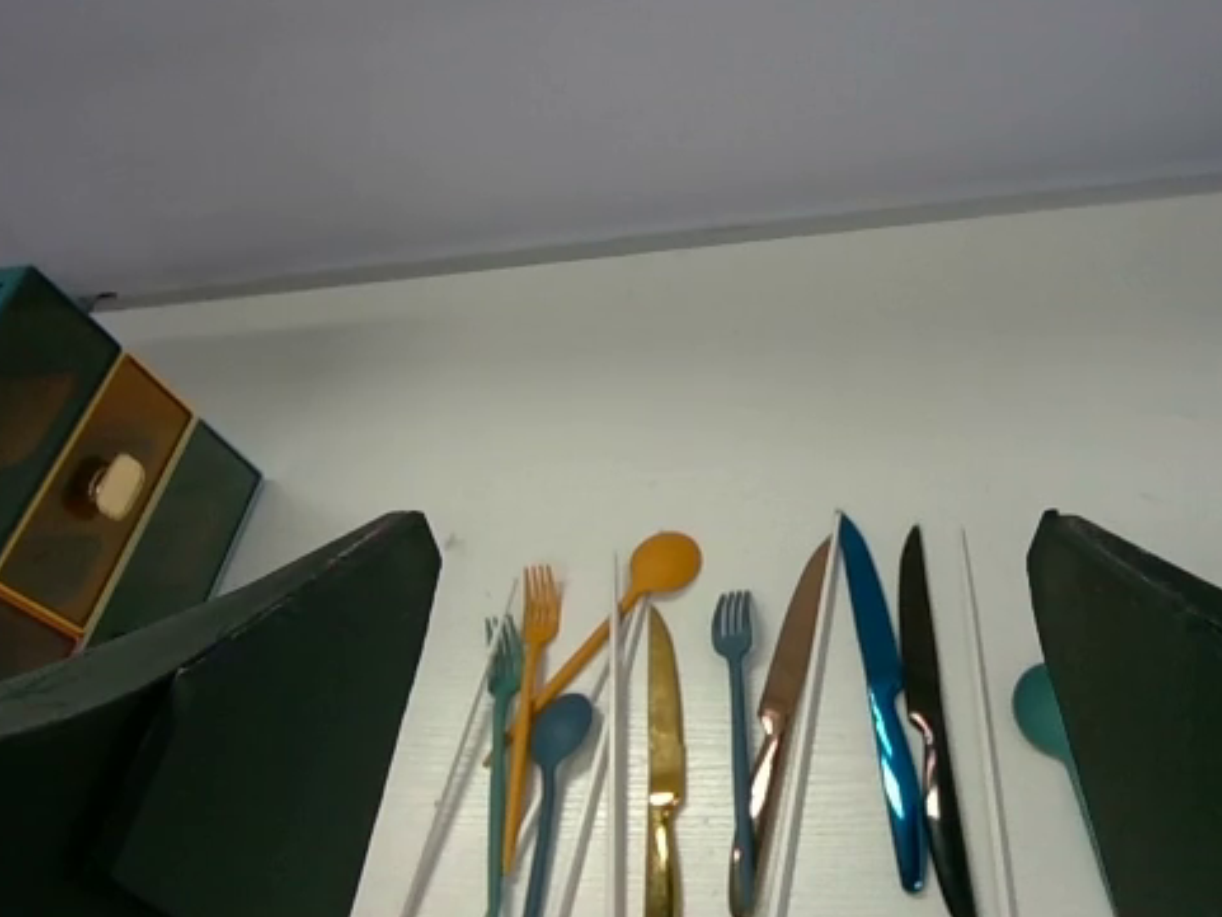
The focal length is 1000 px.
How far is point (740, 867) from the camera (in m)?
0.495
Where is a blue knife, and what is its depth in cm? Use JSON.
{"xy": [882, 717], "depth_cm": 52.4}
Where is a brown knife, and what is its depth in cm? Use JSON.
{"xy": [781, 717], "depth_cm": 53.9}
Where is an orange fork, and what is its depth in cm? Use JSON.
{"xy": [539, 615], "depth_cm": 61.4}
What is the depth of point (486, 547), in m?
0.659
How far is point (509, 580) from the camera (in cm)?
63.9
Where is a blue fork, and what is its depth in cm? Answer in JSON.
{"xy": [735, 628], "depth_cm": 56.9}
